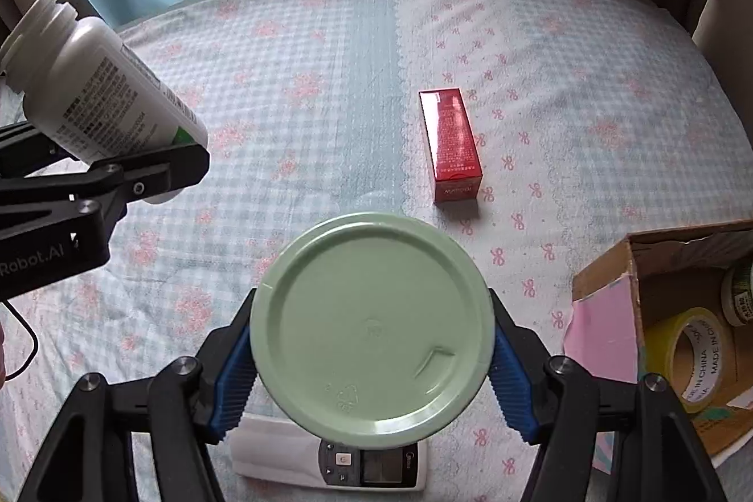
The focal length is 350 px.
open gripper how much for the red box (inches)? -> 1.7 in.
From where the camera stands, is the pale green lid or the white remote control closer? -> The pale green lid.
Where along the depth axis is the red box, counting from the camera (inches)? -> 11.6 in.
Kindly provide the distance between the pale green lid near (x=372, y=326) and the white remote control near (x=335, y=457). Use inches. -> 7.9 in.
